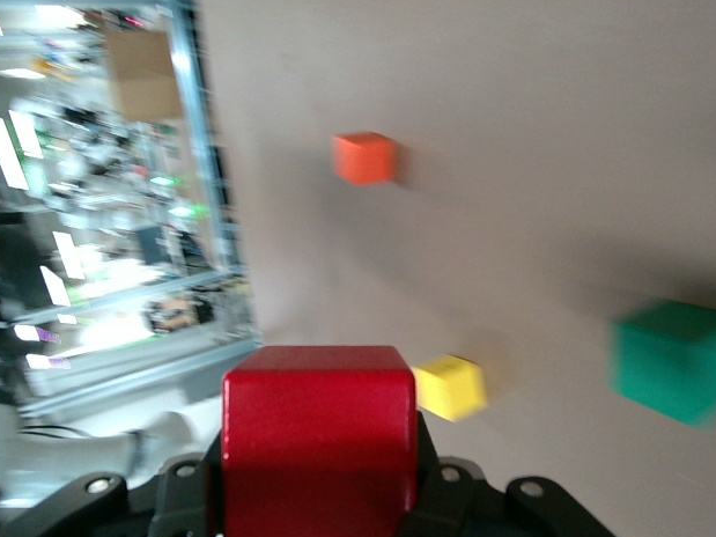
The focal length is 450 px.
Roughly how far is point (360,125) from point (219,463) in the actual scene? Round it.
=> 52 cm
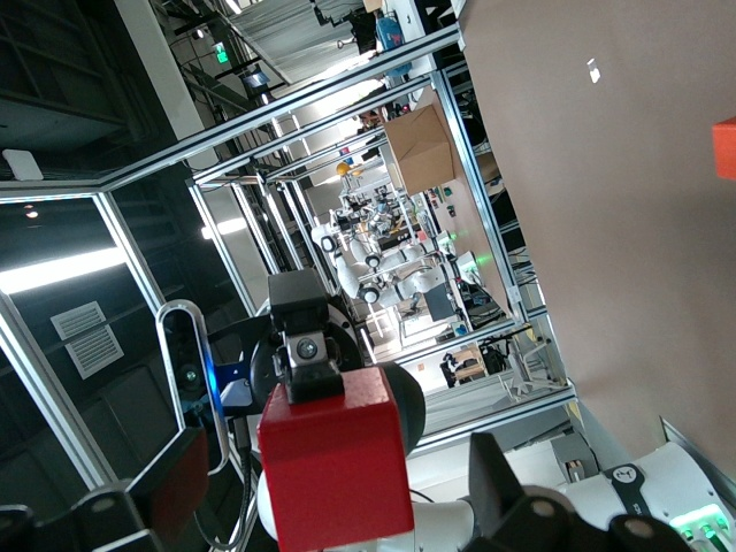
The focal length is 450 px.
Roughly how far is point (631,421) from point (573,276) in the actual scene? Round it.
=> 35 cm
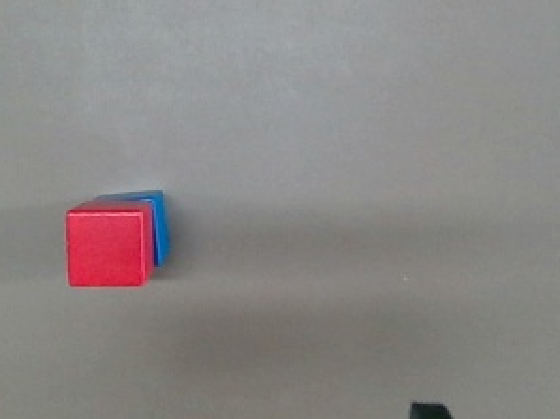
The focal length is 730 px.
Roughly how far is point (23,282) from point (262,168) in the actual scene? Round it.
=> 20 cm
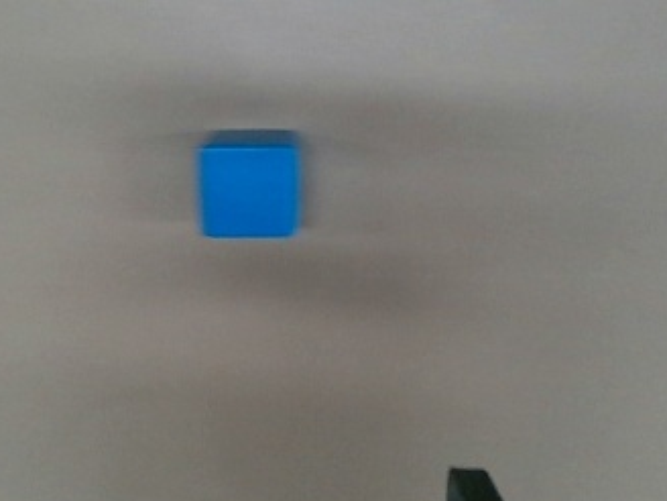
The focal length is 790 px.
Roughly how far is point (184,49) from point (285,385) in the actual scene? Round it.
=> 21 cm
